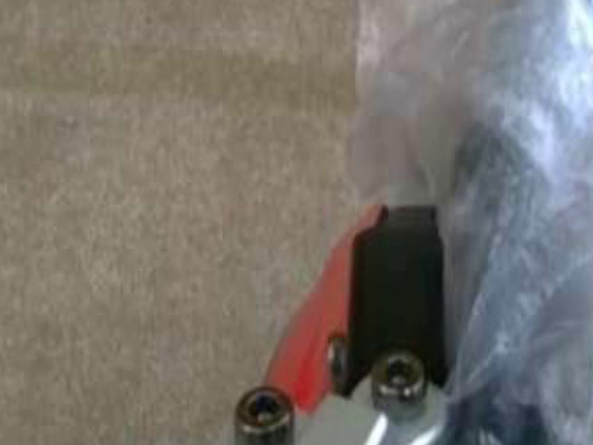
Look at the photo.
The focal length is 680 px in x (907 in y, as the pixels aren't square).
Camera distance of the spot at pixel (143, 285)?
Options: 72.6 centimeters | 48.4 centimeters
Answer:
48.4 centimeters
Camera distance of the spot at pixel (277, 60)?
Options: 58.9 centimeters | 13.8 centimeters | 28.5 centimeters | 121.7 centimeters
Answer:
58.9 centimeters
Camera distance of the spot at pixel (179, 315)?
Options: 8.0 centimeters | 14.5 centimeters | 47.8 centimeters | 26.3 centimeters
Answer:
47.8 centimeters
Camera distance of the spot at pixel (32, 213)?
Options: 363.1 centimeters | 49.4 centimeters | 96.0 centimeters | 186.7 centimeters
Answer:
49.4 centimeters
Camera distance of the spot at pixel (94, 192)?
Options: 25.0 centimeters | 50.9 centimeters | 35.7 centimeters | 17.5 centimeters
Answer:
50.9 centimeters
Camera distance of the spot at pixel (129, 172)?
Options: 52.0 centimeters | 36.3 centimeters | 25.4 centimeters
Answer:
52.0 centimeters
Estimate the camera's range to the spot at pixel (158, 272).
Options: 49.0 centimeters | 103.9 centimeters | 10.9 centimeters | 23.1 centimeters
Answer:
49.0 centimeters
